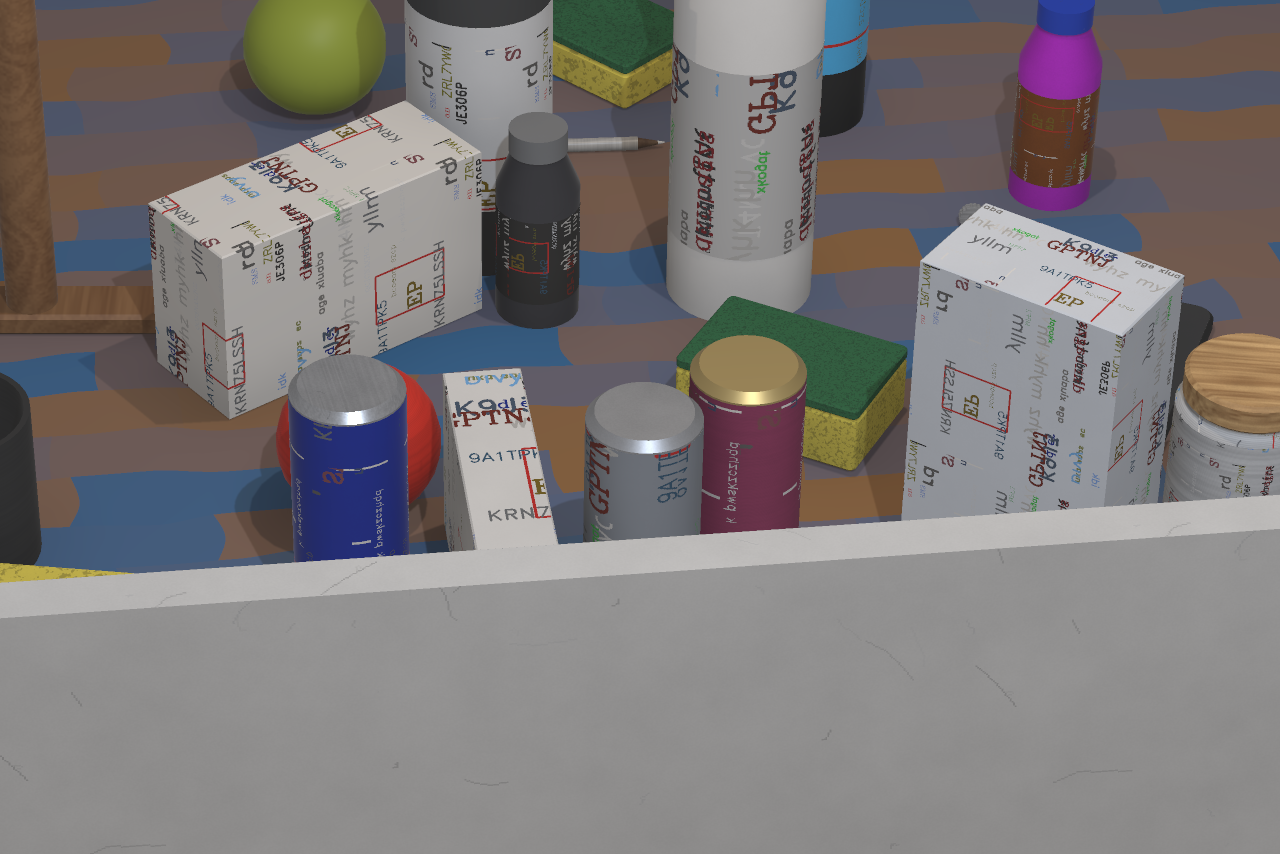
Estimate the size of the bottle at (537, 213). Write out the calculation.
Actual span ≈ 11.5 cm
Endpoints: (537, 112), (537, 328)
Span in the image = 328 − 112 = 216 px
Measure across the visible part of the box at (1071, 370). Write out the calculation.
Actual span ≈ 11.7 cm
Endpoints: (913, 359), (1171, 378)
Span in the image = √((1171 − 913)² + (378 − 359)²) = 259 px
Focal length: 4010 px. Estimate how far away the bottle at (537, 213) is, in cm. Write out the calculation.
Distance = focal length × actual span ÷ span in the image = 4010 × 11.5 ÷ 216 = 213.5 cm
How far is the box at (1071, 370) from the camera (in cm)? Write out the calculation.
Distance = focal length × actual span ÷ span in the image = 4010 × 11.7 ÷ 259 = 181.1 cm
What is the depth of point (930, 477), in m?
1.856
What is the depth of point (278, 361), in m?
2.000
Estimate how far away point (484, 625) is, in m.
1.420
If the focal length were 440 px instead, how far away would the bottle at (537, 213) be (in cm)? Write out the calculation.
Distance = focal length × actual span ÷ span in the image = 440 × 11.5 ÷ 216 = 23.4 cm
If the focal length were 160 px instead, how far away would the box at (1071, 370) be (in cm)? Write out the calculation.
Distance = focal length × actual span ÷ span in the image = 160 × 11.7 ÷ 259 = 7.2 cm
